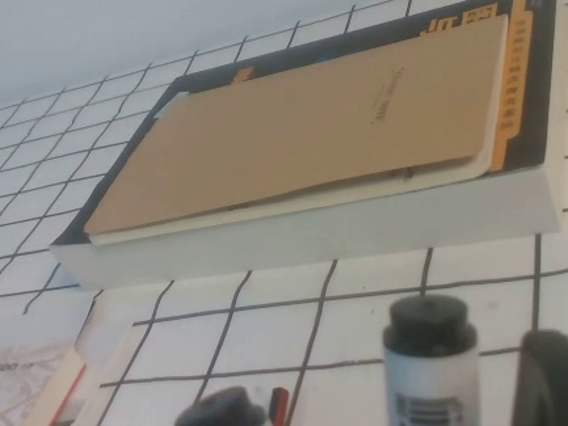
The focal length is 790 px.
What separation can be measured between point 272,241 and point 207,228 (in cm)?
3.3

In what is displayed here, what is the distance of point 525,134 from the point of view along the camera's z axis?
0.34m

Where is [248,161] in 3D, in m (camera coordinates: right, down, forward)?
(-0.018, -0.026, 0.402)

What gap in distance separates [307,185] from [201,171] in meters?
0.08

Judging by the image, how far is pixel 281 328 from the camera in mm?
358

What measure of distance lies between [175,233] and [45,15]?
15.43 inches

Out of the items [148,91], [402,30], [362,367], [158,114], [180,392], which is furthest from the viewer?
[148,91]

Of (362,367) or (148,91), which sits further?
(148,91)

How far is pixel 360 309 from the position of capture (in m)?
0.35

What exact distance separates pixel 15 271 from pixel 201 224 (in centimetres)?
18.4

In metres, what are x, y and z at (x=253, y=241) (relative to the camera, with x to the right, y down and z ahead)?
(-0.015, 0.014, 0.386)

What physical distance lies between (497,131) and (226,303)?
0.15 m

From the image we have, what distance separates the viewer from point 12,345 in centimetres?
43.8

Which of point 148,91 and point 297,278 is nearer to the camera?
point 297,278

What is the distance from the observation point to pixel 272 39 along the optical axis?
0.64 meters

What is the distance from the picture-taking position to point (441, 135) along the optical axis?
34.4 cm

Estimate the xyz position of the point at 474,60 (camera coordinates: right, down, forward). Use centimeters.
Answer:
(9.4, -7.5, 39.3)

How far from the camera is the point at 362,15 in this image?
1.987ft

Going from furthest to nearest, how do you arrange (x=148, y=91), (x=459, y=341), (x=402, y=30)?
(x=148, y=91) → (x=402, y=30) → (x=459, y=341)

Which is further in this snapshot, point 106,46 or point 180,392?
point 106,46

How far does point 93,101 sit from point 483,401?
0.51m

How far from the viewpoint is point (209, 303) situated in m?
0.40

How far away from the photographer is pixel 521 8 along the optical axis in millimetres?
432
